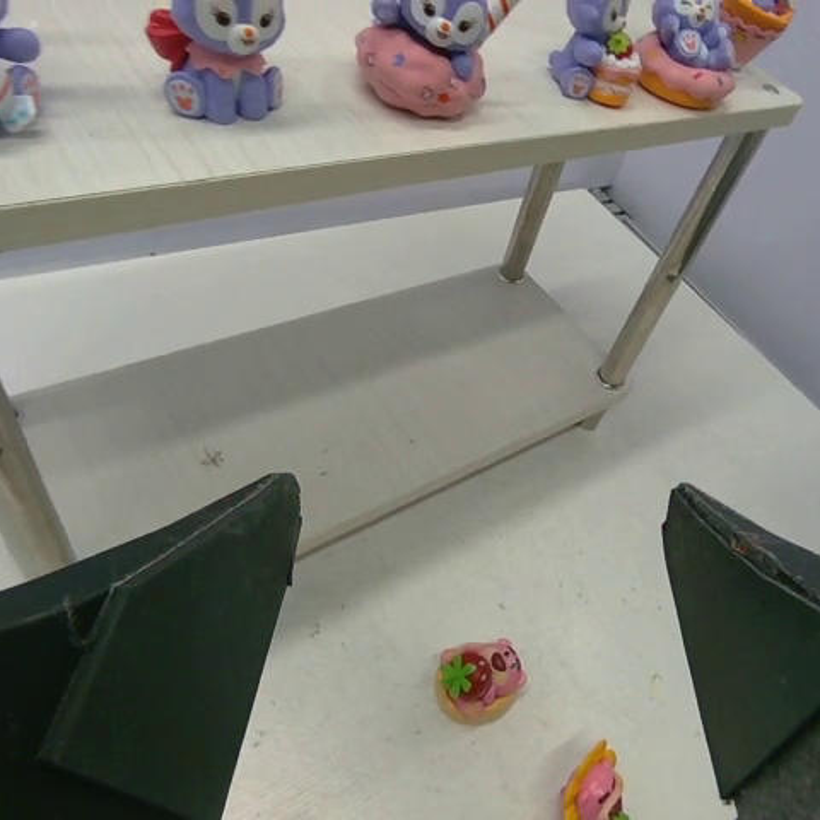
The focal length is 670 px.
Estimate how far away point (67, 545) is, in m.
0.330
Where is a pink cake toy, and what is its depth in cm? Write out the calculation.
Pixel: (480, 679)
Edge pixels: (435, 690), (525, 675)
Size in the image = √((525 - 435)² + (690 - 675)²) = 91 px
Real size ≈ 6.3 cm
Depth = focal length · real size / size in the image = 670 · 6.3 / 91 = 46.4 cm
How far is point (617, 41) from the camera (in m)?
0.327
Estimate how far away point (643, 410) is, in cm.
71.9
